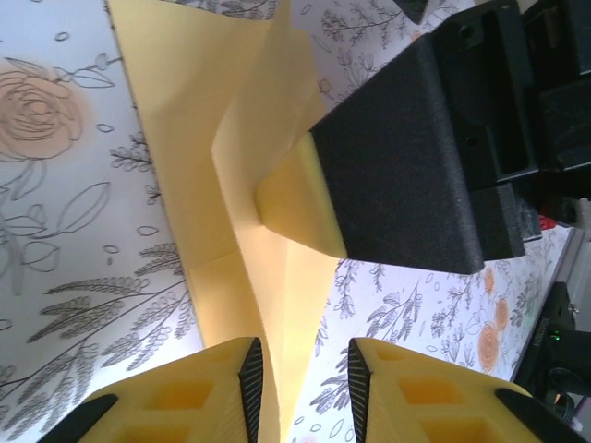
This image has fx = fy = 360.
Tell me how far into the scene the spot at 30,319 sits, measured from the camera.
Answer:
10.2 centimetres
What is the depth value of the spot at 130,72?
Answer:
12.6 centimetres
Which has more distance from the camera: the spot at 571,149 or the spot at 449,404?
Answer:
The spot at 571,149
